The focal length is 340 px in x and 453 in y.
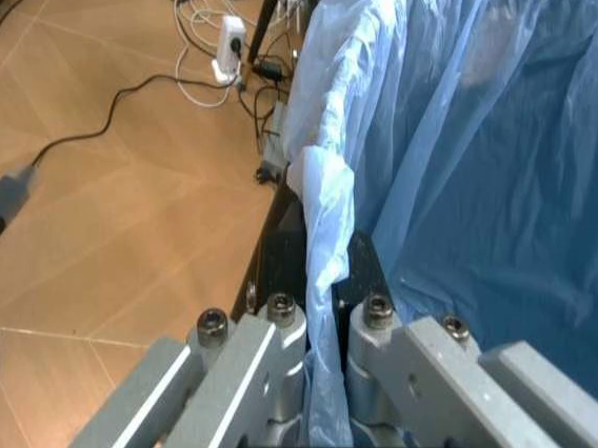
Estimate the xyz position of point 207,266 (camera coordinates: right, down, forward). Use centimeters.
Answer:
(-22.5, 7.9, 83.6)

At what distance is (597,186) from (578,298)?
1.86 inches

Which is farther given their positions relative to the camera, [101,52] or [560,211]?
[101,52]

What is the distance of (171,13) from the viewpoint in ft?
4.284

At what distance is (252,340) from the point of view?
8.1cm

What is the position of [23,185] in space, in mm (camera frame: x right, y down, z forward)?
(-627, -66, 739)

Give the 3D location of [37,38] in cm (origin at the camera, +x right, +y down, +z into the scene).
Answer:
(-80.2, -42.8, 99.5)

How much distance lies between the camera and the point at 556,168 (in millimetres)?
187

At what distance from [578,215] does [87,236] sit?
857mm

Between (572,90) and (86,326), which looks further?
(86,326)

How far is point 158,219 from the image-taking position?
850 mm

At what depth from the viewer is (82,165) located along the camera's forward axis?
842 mm

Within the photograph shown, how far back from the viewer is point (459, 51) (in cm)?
16.7

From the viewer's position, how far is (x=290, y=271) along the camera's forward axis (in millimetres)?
105

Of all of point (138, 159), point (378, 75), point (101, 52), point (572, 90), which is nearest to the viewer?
point (378, 75)

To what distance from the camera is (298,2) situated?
1659 millimetres

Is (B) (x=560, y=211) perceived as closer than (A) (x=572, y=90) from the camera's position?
No

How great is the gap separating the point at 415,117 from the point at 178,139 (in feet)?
3.066

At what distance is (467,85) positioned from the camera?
18.1cm

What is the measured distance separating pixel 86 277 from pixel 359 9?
778mm

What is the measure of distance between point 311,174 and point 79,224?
84.0cm

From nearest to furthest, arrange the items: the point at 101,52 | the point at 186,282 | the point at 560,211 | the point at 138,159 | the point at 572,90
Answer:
the point at 572,90 → the point at 560,211 → the point at 186,282 → the point at 138,159 → the point at 101,52

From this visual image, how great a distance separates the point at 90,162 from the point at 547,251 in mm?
957
